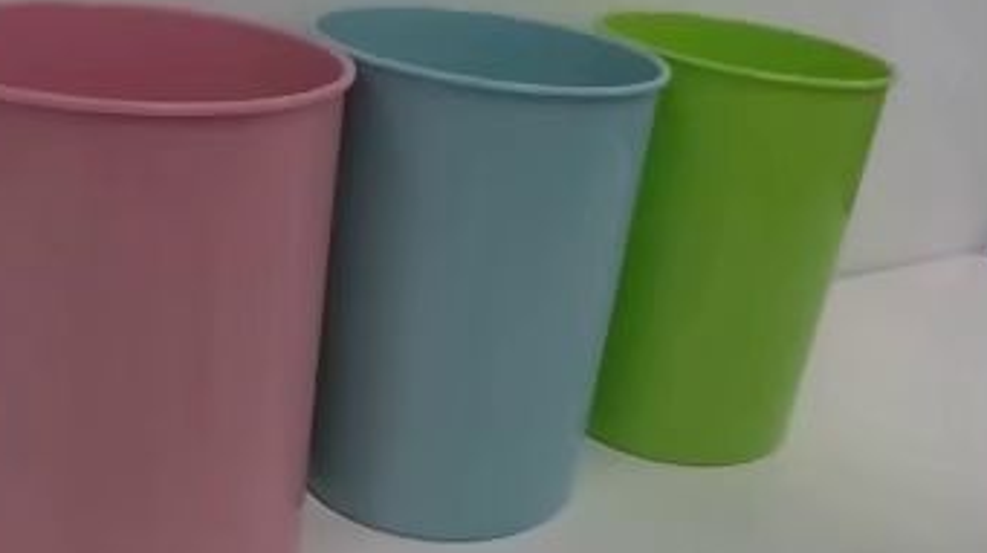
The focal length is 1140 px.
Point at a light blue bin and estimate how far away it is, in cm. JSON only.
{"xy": [484, 209], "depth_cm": 47.1}
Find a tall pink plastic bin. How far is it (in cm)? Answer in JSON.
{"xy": [123, 273], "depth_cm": 38.0}
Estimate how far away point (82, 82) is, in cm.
48.5
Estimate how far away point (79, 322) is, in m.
0.386
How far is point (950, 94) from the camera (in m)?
0.924
